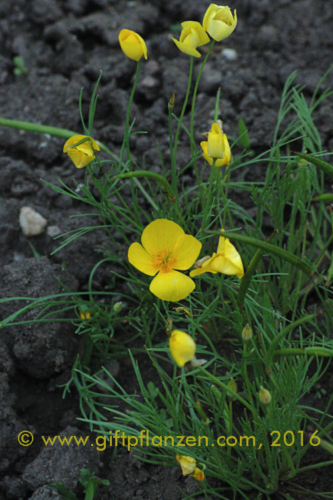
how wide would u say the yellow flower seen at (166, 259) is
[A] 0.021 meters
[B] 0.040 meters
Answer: [B]
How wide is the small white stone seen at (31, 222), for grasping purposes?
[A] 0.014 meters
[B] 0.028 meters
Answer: [A]
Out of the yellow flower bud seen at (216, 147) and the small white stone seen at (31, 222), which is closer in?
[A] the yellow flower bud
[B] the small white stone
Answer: [A]
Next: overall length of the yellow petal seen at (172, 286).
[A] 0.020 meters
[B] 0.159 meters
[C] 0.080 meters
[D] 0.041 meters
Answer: [A]
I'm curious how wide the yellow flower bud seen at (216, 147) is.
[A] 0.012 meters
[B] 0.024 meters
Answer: [A]
